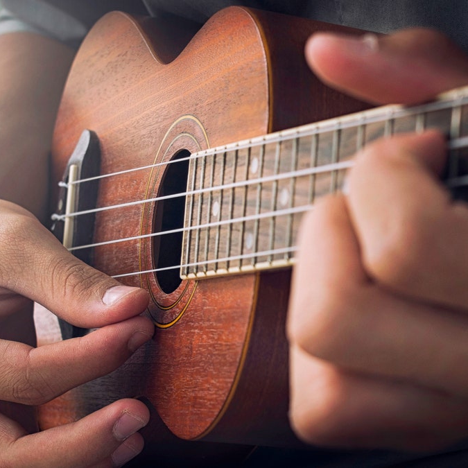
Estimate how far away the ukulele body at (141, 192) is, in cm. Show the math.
Endpoints: (248, 8), (155, 452)
True size ≈ 17.4 cm
Apparent size = sqrt((248 - 155)^2 + (452 - 8)^2) = 454 px
Focal length ≈ 1820 px
Distance = focal length * true size / apparent size = 1820 * 17.4 / 454 = 69.8 cm
